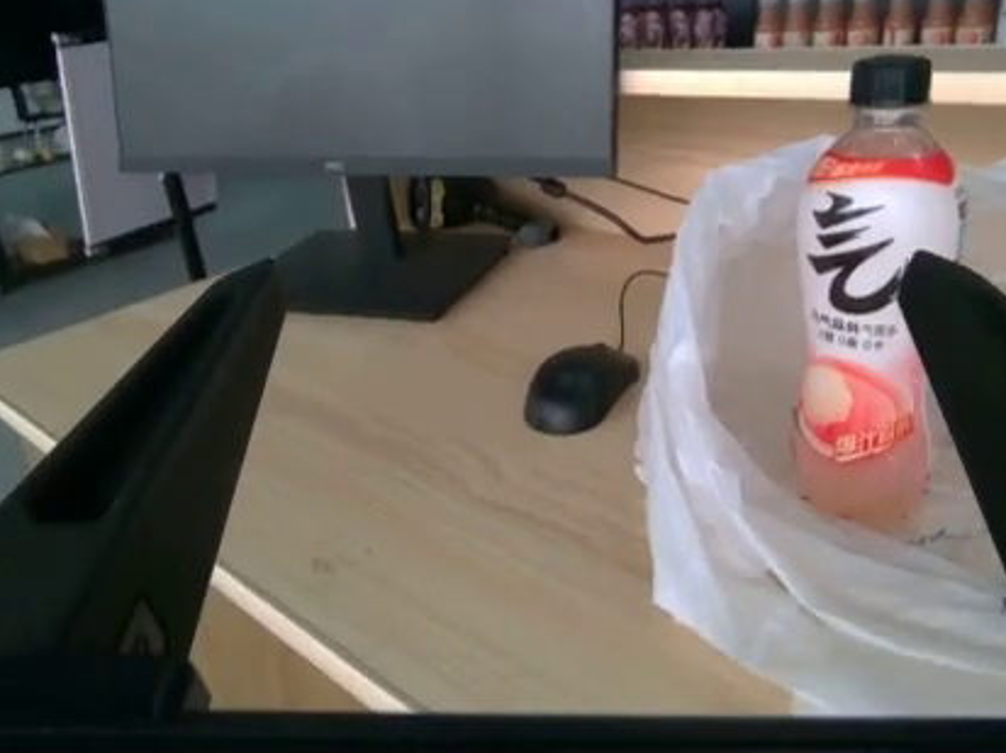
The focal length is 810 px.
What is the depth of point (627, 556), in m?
0.383
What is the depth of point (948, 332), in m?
0.106
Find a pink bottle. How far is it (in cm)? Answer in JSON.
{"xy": [880, 201], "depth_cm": 32.0}
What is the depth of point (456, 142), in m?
0.665
